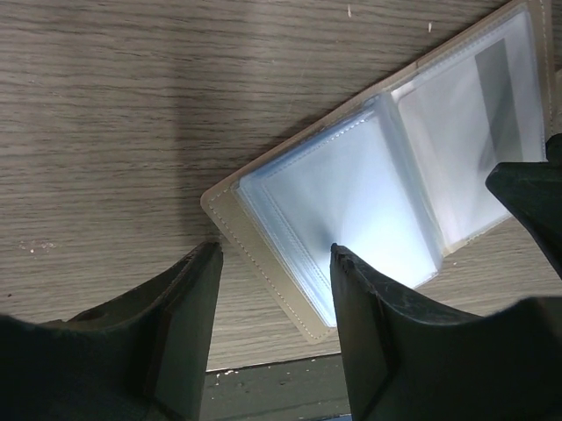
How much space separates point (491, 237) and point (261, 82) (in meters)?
0.153

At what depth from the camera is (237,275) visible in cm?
16.1

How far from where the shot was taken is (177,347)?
8.8 centimetres

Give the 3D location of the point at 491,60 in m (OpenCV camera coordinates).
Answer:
(0.085, -0.062, 0.138)

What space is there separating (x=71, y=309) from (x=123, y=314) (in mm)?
95

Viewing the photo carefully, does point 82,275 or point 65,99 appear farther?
point 82,275

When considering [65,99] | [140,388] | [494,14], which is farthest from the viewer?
[494,14]

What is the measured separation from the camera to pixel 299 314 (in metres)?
0.179

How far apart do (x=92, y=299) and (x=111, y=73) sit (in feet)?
0.309

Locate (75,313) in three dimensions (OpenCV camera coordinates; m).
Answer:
(-0.090, 0.044, 0.149)

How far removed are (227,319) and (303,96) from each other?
4.35 inches

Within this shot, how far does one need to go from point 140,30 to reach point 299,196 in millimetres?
81

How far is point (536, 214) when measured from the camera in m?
0.138

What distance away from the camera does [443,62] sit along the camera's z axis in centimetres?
13.4

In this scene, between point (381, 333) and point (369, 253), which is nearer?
point (381, 333)

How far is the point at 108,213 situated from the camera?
0.134 m

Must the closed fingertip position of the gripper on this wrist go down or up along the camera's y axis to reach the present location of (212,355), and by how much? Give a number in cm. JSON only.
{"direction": "down", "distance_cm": 5.6}

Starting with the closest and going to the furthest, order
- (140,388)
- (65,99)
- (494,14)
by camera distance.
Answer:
(140,388), (65,99), (494,14)

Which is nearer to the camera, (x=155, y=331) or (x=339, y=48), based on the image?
(x=155, y=331)

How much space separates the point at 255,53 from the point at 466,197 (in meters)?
0.117

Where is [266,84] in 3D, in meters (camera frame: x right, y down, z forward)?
(-0.006, -0.047, 0.127)

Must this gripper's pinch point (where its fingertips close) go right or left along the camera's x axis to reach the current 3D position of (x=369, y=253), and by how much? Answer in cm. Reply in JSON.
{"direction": "right", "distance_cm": 4.4}

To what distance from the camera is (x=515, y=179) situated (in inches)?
5.47

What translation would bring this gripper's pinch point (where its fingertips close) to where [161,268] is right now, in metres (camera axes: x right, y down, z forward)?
(-0.049, 0.006, 0.000)

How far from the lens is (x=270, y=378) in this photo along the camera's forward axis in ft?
0.646

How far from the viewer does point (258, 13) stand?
0.117 m

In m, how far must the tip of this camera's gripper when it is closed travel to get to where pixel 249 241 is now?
0.013
